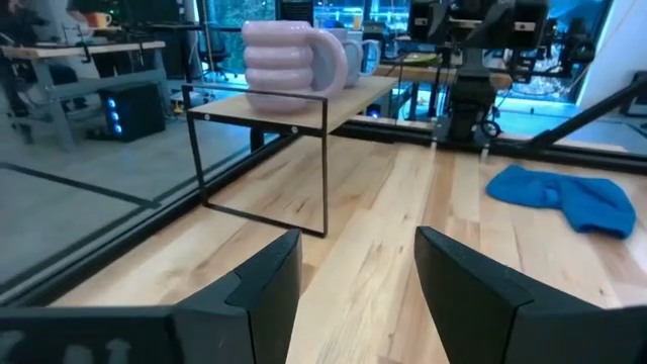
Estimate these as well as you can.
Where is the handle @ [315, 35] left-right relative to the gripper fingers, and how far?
It's 24 millimetres to the left.
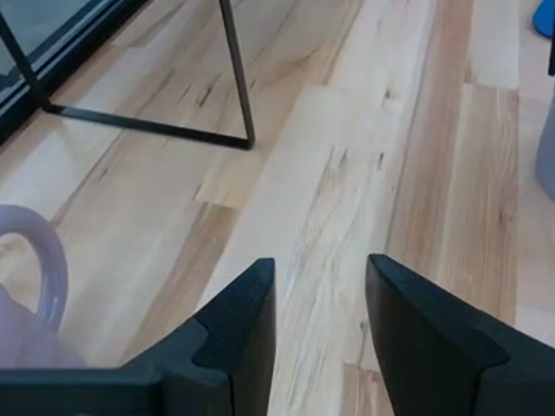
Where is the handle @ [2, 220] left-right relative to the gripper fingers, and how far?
It's 138 millimetres to the left.
